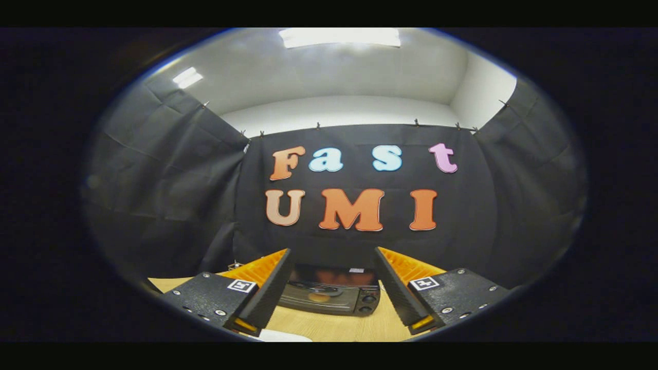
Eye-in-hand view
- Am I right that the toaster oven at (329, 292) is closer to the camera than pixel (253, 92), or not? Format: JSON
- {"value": true}
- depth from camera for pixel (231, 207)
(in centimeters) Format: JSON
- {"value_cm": 104.9}
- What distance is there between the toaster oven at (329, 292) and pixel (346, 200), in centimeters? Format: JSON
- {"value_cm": 65.8}
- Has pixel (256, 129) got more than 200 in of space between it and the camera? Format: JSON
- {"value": false}
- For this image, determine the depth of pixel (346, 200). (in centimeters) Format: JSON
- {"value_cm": 98.4}
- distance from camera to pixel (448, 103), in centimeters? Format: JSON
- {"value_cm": 221.3}
